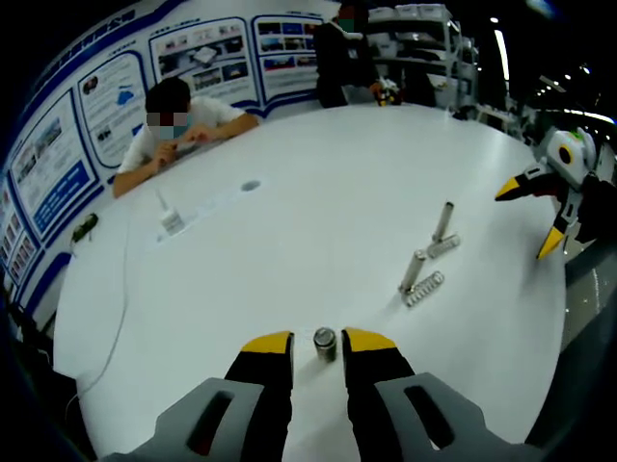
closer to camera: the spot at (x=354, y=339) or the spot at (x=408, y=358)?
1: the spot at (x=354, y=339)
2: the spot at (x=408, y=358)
1
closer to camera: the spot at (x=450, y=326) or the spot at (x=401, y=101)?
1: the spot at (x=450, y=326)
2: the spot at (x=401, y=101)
1
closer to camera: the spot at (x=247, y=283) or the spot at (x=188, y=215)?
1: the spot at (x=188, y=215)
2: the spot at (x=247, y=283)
2
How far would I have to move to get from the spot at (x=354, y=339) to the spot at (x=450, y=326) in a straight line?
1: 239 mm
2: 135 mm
2
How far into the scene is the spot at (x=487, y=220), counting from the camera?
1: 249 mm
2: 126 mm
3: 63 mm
1
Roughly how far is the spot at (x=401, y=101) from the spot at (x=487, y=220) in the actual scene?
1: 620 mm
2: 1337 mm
2
